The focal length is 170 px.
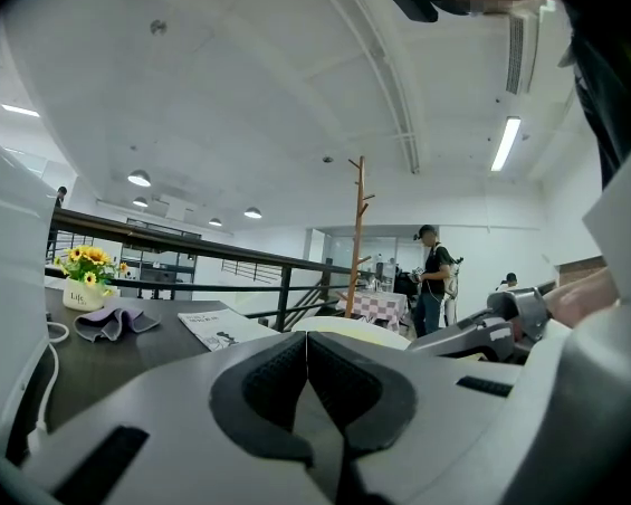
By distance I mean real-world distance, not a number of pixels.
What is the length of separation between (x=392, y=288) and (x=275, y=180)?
162.38 inches

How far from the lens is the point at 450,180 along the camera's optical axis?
3013mm

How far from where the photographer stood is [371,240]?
189.01 inches

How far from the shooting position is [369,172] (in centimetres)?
389.4

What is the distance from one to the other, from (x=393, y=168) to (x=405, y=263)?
2475mm

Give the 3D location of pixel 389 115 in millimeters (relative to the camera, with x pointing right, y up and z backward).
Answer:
(1238, 2234, -2222)

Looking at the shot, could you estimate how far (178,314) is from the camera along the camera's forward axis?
1.312 ft

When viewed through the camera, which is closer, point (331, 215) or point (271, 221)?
point (331, 215)

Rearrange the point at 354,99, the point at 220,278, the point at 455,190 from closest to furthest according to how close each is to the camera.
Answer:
the point at 354,99 → the point at 455,190 → the point at 220,278

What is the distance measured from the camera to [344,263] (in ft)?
16.06

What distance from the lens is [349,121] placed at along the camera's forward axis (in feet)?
8.21

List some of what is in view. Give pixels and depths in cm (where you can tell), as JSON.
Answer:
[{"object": "grey cloth", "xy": [113, 321]}, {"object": "leaflet", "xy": [222, 326], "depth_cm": 40.8}]

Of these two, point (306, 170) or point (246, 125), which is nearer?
point (246, 125)

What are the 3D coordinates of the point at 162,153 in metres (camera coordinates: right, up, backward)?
(-3.612, 2.380, -2.787)

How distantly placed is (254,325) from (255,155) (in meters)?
4.07

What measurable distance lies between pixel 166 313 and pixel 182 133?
402.9 centimetres

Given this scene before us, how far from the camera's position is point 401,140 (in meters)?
2.54

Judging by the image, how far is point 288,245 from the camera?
498.0cm
